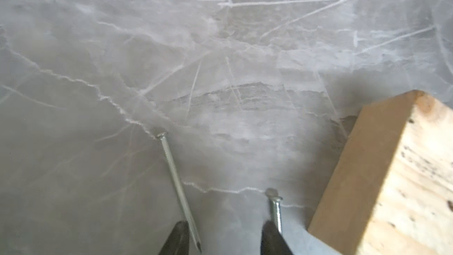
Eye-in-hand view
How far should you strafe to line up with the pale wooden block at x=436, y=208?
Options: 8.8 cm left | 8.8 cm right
8.8 cm right
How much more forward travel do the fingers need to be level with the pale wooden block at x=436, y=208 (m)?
0.007 m
